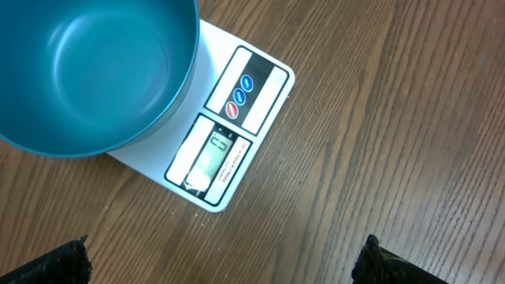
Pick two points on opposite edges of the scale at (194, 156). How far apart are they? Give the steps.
Physical span ≈ 15.1 cm
Opposite edges: (164, 185), (246, 43)
Apparent span = √((246 − 164)² + (185 − 43)²) = 164 px
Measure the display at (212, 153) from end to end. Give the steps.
Physical span ≈ 5.5 cm
Opposite edges: (194, 188), (223, 135)
Apparent span = √((223 − 194)² + (188 − 135)²) = 60 px
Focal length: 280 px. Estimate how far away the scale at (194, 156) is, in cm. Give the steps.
Depth = focal length × physical span / apparent span = 280 × 15.1 / 164 = 25.8 cm
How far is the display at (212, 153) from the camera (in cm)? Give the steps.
Depth = focal length × physical span / apparent span = 280 × 5.5 / 60 = 25.7 cm
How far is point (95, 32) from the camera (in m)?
0.256
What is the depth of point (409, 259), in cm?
25.6
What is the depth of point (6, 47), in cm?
21.8
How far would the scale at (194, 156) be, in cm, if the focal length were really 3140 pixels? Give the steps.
Depth = focal length × physical span / apparent span = 3140 × 15.1 / 164 = 289.1 cm
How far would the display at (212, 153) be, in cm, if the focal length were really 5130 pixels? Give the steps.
Depth = focal length × physical span / apparent span = 5130 × 5.5 / 60 = 470.2 cm
